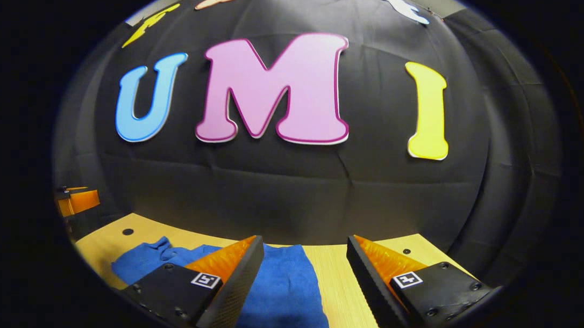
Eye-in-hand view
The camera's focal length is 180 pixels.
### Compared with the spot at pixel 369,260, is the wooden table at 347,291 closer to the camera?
No.

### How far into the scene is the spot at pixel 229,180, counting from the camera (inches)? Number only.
15.6

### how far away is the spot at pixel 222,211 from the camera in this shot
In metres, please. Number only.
0.420

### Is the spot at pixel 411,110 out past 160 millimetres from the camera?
Yes.

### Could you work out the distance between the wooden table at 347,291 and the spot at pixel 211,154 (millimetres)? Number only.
462

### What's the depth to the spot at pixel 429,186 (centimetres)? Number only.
38.3

